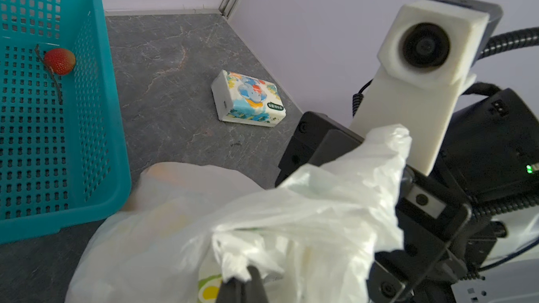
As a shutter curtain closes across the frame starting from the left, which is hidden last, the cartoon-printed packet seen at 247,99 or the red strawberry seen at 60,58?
the cartoon-printed packet
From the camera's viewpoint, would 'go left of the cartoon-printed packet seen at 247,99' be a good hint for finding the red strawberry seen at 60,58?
yes
